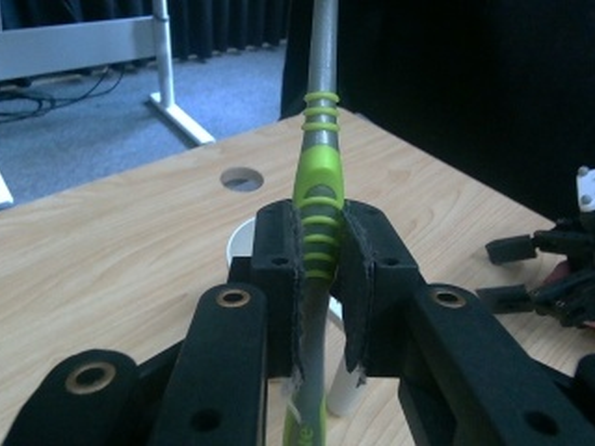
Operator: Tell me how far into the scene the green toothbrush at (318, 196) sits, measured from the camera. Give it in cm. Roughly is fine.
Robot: Looks like 11 cm.
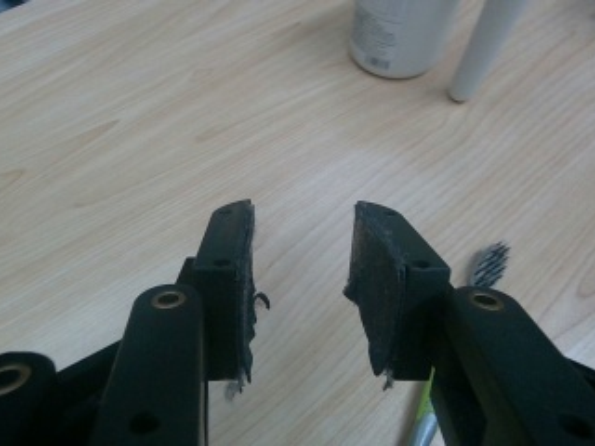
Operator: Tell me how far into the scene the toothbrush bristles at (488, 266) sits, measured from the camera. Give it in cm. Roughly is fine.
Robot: Looks like 22 cm.
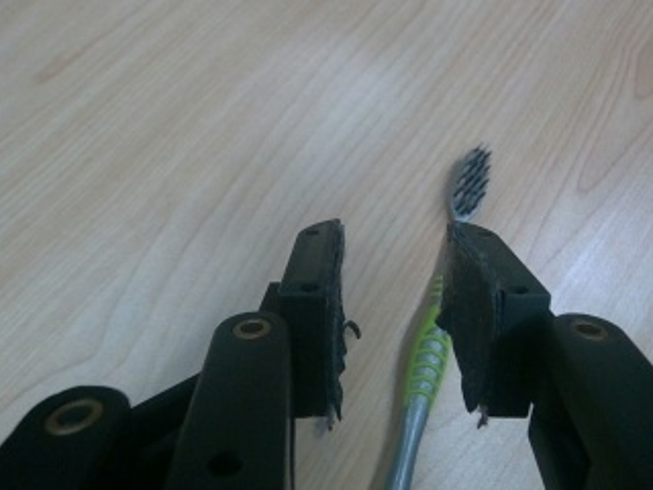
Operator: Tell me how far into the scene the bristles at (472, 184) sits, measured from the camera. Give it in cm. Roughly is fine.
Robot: Looks like 17 cm.
